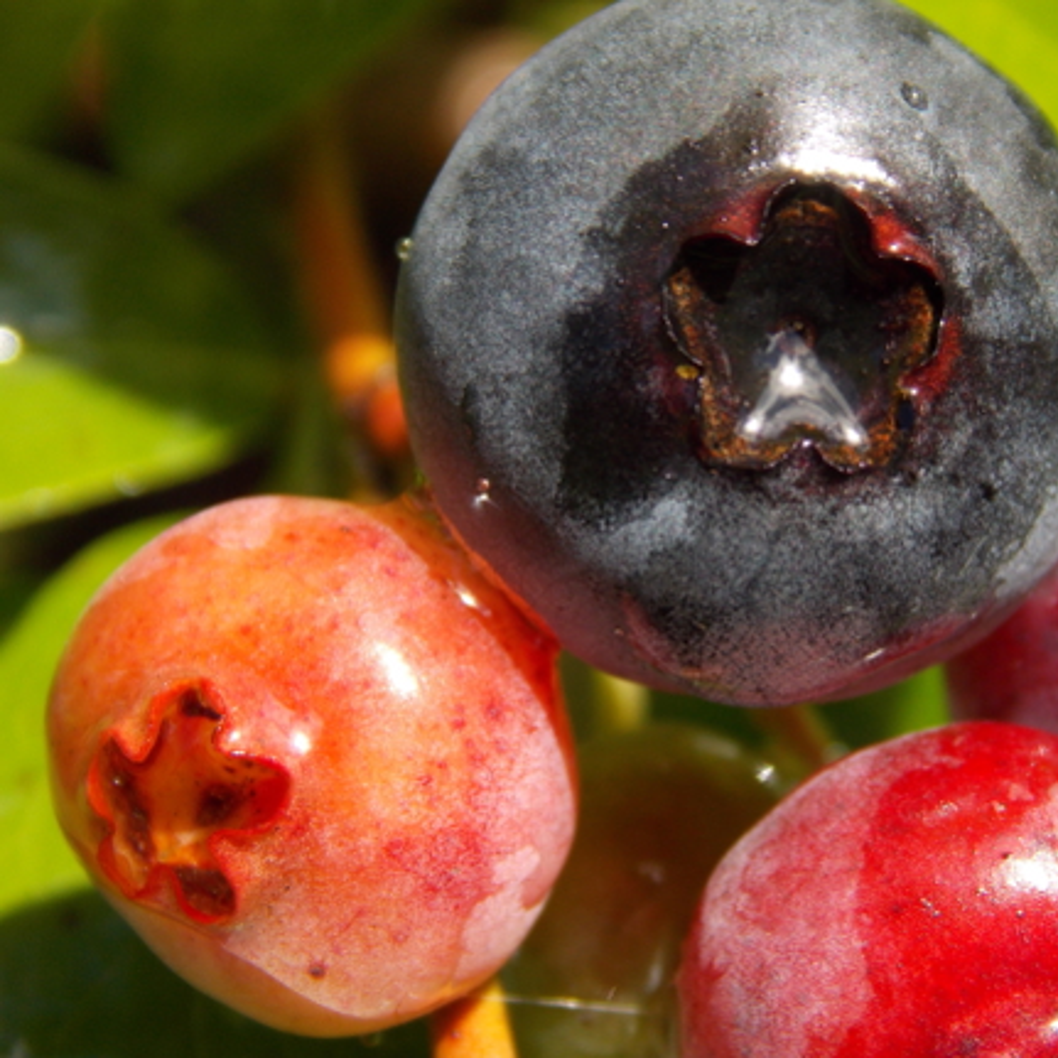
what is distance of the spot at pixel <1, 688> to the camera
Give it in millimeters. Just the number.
57
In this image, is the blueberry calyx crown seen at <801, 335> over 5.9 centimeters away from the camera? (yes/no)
No.
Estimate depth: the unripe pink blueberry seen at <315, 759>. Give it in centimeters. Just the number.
4
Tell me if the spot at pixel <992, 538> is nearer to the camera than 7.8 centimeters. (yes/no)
Yes.
